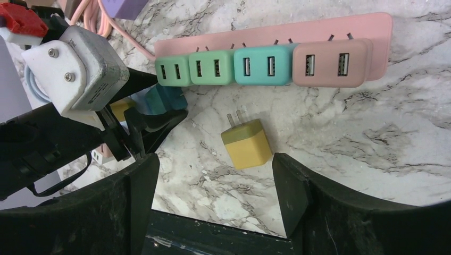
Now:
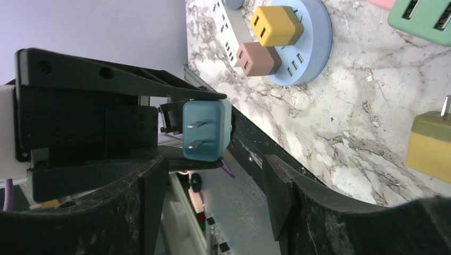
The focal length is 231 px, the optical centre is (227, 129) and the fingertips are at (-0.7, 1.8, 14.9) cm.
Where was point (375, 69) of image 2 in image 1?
[193, 117]
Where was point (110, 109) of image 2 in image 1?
out of view
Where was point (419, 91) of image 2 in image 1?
[220, 119]
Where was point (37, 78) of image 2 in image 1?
out of view
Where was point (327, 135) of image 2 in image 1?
[195, 180]
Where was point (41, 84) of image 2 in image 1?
out of view
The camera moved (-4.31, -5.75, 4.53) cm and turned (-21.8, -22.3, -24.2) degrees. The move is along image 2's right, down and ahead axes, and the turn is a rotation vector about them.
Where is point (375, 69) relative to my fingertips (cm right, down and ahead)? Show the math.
In image 1: (193, 117)
Lens distortion: small
Without the rotation = (193, 117) rotated by (21.8, 22.3, 24.2) degrees = (314, 28)
Disparity in x = 314 - 375 = -61 px
Pixels from centre = 314 - 227 = 87 px
Depth = (focal length * move right - pixels from centre * move ahead) / disparity = (231 * (-4.31) - 87 * 4.53) / (-61) = (-995.61 - 394.11) / (-61) = -1389.72 / (-61) = 22.8 cm
Right of the camera: about 14.8 cm
Down from the camera: about -6.0 cm
From the fingertips = (right, down, depth) - fingertips = (14.8, -6.0, 22.8) - (-0.7, 1.8, 14.9) = (15.5, -7.8, 7.9) cm
Between the fingers? no
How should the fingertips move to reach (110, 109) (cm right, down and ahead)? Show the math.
In image 1: out of view, so can't triangulate
Estimated depth: about 17.5 cm
Right of the camera = (x - centre x) * depth / focal length = (110 - 227) * 17.5 / 231 = -8.9 cm
Down from the camera = (y - centre y) * depth / focal length = (109 - 129) * 17.5 / 231 = -1.5 cm
From the fingertips = (right, down, depth) - fingertips = (-8.9, -1.5, 17.5) - (-0.7, 1.8, 14.9) = (-8.2, -3.3, 2.6) cm
Between the fingers? no
